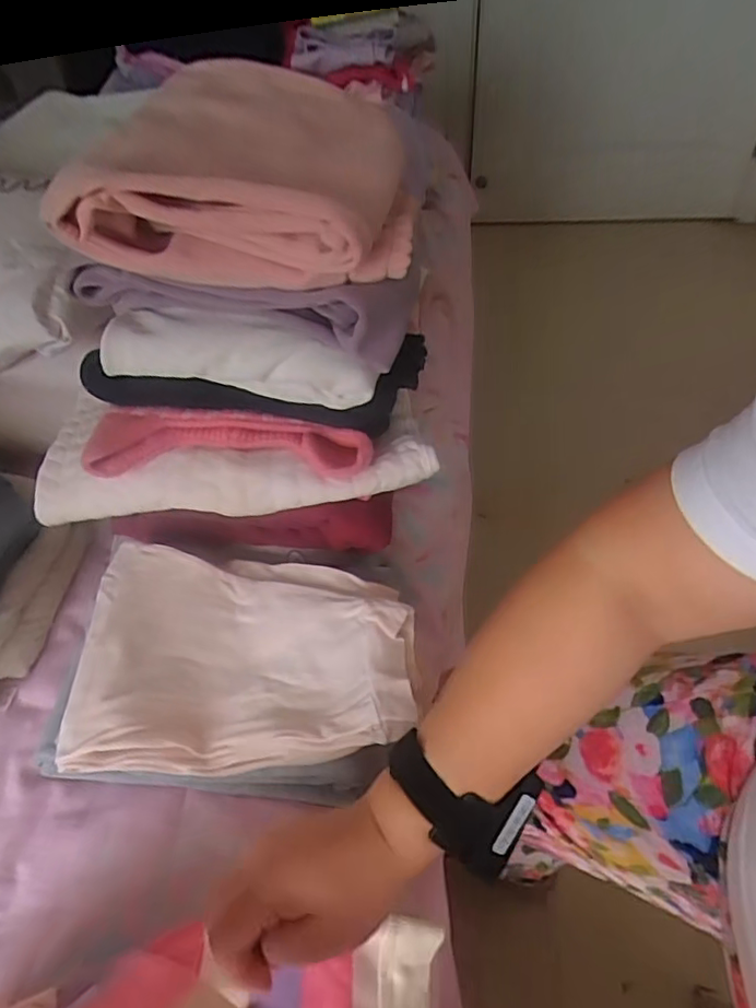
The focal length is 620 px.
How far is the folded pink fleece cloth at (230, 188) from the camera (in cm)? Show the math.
Endpoints: (48, 185), (417, 211)
True size ≈ 23.5 cm
Size in pixels = sqrt((417 - 48)^2 + (211 - 185)^2) = 370 px
Distance = focal length * true size / size in pixels = 620 * 23.5 / 370 = 39.4 cm
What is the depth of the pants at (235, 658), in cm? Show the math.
Endpoints: (78, 660), (412, 665)
True size ≈ 24.6 cm
Size in pixels = sqrt((412 - 78)^2 + (665 - 660)^2) = 334 px
Distance = focal length * true size / size in pixels = 620 * 24.6 / 334 = 45.7 cm
